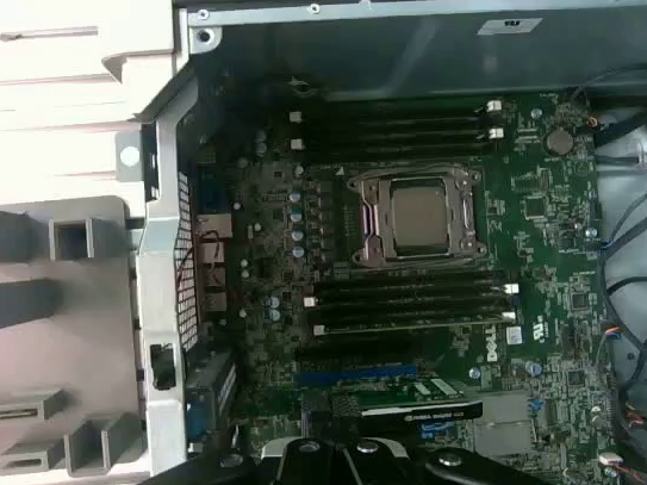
Input: Tell me if the spot at pixel (274, 250) is nearer to the camera than 20 cm. (yes/no)
Output: no
Input: Given 47 cm, is the CPU socket near (415, 221) nearer the camera than that? (yes/no)
Output: yes
Input: Camera distance of the spot at pixel (122, 26)? Tell me briefly.
Output: Approximately 20.3 cm.
Input: is the spot at pixel (490, 306) closer than 80 cm to the camera
(yes/no)
Output: yes
Input: Tell me if the spot at pixel (322, 317) is nearer to the camera than 70 cm. (yes/no)
Output: yes
Input: What is the depth value of the spot at pixel (434, 181)? Tell me briefly.
Output: Somewhere near 36.1 cm.
Input: What distance separates the spot at pixel (379, 105) from the camera? Tell me briefly.
Output: Somewhere near 36.2 cm.
Input: Tell me the distance from the viewpoint to the spot at pixel (356, 124). Tell me briefly.
Output: About 36.1 cm.
